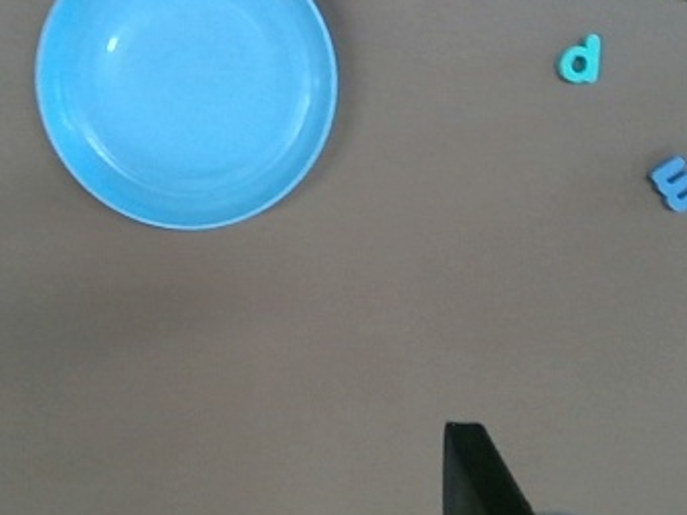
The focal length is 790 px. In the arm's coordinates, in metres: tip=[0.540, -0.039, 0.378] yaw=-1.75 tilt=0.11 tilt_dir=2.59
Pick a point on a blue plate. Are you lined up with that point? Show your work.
Blue plate: pixel (184, 73)
Spot straight below the gripper: (272, 129)
Offset right in the picture ≈ -0.059 m
Offset up in the picture ≈ 0.038 m
Picture right, in the arm's axes = (cos(yaw), sin(yaw)) = (cos(-1.75), sin(-1.75)) = (-0.178, -0.984)
Picture up, in the arm's axes = (-sin(yaw), cos(yaw)) = (0.984, -0.178)
Move = offset right * picture right + offset up * picture up = -0.059 * (-0.178, -0.984) + 0.038 * (0.984, -0.178) = (0.048, 0.051) m
New position = tip + move = (0.540, -0.039) + (0.048, 0.051) = (0.588, 0.012) m
Distance to move = sqrt(0.048^2 + 0.051^2) = 0.070 m
Lined up (within 0.02 m)? 0.070 >= 0.02, so no
